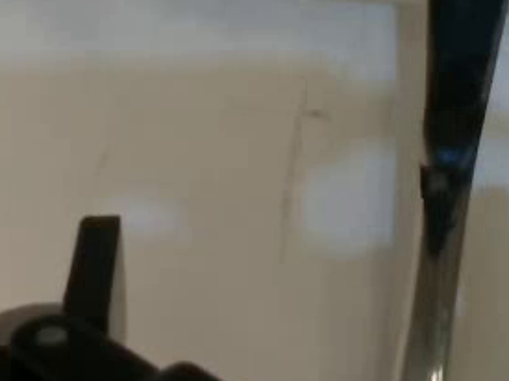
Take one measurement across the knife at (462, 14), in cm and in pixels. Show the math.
Real size ≈ 1.6 cm
Edge pixels: (428, 9), (505, 21)
Apparent size = sqrt((505 - 428)^2 + (21 - 9)^2) = 78 px
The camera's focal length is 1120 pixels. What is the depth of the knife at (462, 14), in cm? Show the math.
Distance from the camera = focal length * real size / apparent size = 1120 * 1.6 / 78 = 23.0 cm
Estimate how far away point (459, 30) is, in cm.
23.9
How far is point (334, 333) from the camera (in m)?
0.259
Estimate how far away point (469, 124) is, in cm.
24.2
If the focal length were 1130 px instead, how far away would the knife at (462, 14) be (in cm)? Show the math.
Distance from the camera = focal length * real size / apparent size = 1130 * 1.6 / 78 = 23.2 cm
